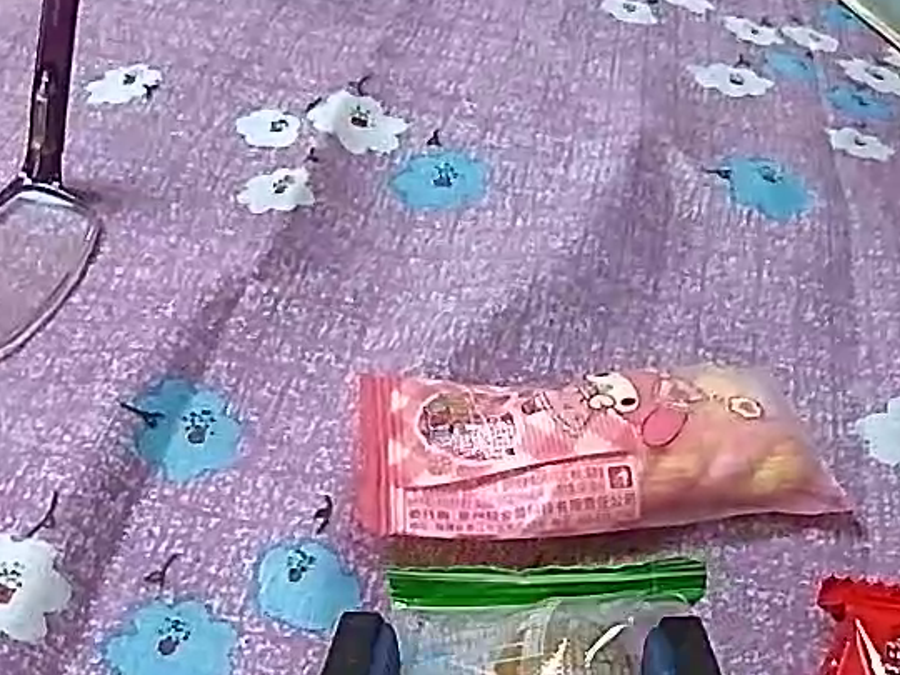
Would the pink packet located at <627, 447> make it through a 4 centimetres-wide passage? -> yes
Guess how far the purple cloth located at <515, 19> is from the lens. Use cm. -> 32.0
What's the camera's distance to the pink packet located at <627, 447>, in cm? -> 18.3
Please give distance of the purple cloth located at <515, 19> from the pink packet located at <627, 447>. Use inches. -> 7.5
